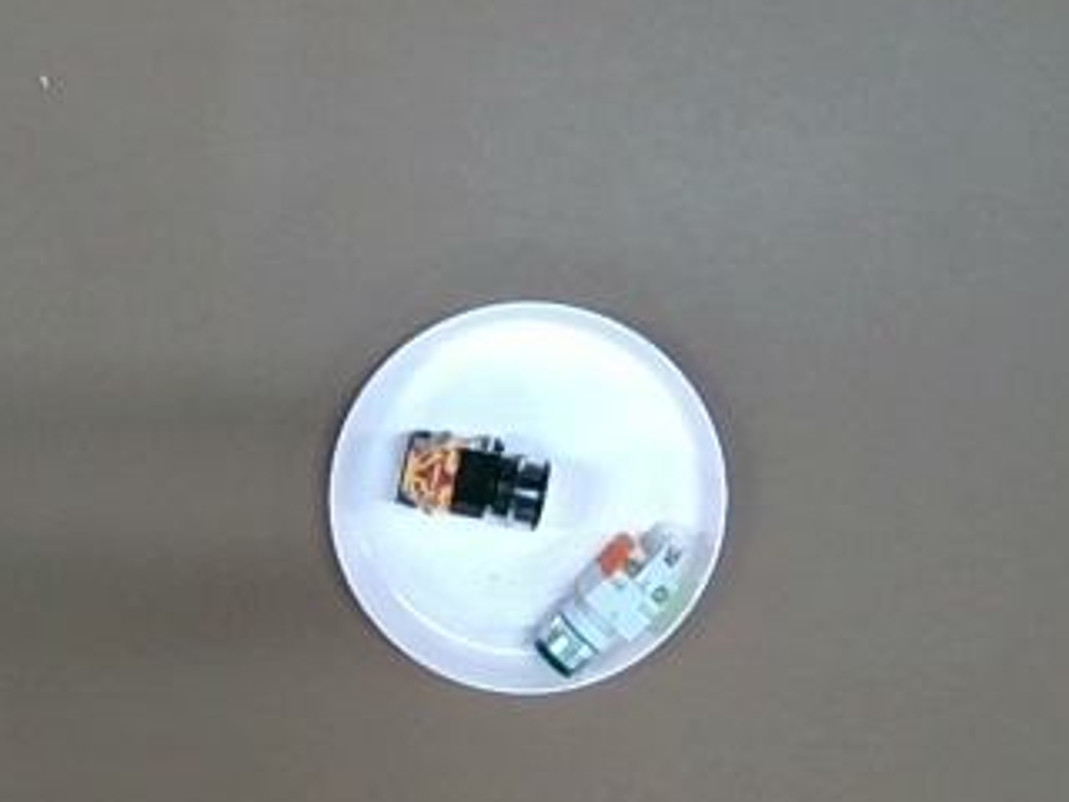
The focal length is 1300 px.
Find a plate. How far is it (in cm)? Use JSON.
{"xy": [552, 379], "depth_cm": 61.2}
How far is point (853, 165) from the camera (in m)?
0.602
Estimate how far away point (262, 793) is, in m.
0.639
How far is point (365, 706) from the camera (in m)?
0.634
